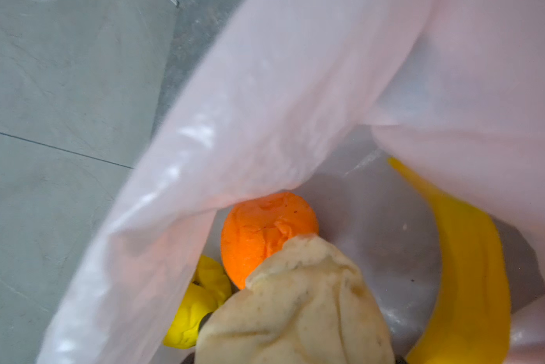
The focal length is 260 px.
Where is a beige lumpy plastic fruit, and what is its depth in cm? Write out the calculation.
Location: (295, 347)
Endpoints: (196, 341), (390, 341)
Size in the image = 390 − 196 = 194 px
Real size ≈ 5.7 cm
Distance = focal length × real size / size in the image = 260 × 5.7 / 194 = 7.6 cm
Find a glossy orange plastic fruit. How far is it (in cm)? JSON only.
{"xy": [263, 229], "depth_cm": 15.0}
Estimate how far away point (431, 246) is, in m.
0.152
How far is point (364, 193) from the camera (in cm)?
17.8
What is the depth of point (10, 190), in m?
0.330
